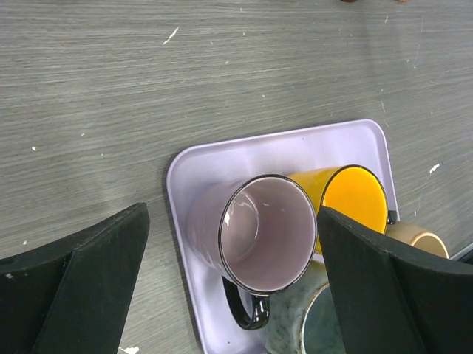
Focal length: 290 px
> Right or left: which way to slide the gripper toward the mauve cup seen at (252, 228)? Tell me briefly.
From what I can see, right.
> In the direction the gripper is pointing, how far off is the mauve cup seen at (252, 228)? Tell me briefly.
Approx. 6.6 centimeters.
